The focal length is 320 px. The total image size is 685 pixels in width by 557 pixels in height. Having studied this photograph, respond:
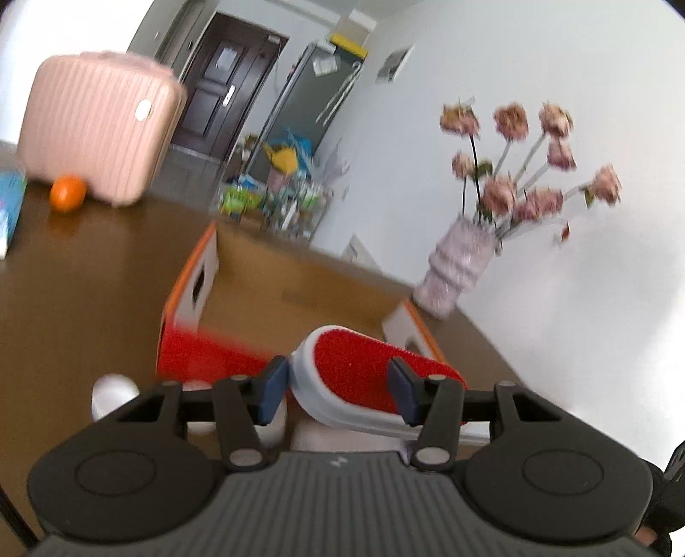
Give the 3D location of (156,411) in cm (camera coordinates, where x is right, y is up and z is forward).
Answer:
(-5.5, -3.8, 8.0)

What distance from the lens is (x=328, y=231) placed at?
6.858 feet

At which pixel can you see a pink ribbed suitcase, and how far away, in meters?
[99,129], 0.355 meters

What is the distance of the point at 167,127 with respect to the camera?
1.386 feet

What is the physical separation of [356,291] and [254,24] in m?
4.723

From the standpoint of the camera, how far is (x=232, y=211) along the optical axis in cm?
255.5

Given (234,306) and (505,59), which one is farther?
(505,59)

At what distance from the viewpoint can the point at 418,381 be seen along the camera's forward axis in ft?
0.355

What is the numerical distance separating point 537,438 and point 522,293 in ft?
2.716

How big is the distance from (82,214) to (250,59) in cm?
448.4

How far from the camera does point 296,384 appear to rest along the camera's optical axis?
130 mm

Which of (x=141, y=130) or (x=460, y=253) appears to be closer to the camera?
(x=141, y=130)

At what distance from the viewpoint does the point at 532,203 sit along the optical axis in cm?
55.3

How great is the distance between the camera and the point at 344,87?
103.84 inches

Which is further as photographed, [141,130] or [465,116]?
[465,116]

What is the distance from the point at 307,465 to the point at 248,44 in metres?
4.940

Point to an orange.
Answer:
[67, 193]

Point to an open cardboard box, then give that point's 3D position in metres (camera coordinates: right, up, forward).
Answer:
(193,283), at (-0.152, 0.002, 0.306)

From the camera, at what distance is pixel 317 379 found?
128 millimetres

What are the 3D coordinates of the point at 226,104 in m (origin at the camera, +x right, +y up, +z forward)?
(-1.619, 2.569, 3.822)

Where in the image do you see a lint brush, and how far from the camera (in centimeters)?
(355,377), 14.5 centimeters
